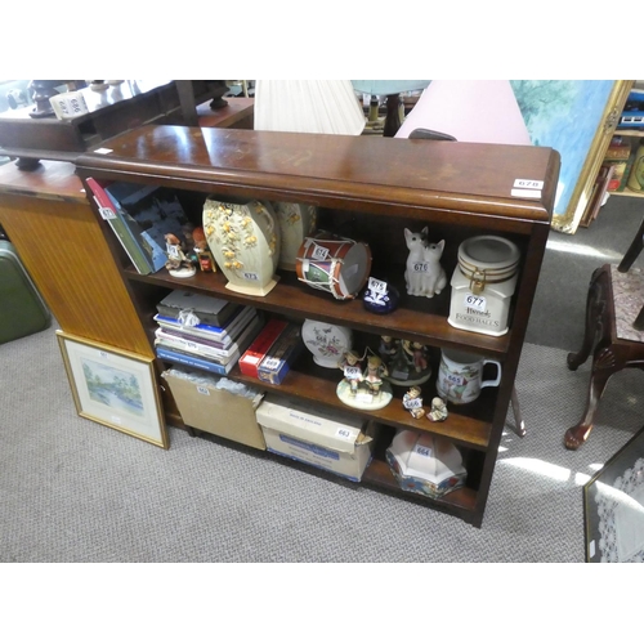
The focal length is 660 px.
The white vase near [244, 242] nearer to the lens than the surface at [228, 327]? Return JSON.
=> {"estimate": true}
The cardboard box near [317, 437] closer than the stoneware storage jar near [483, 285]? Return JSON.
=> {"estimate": false}
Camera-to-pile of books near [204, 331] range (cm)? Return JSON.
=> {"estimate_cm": 186}
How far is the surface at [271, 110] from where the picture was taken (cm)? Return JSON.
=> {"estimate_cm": 170}
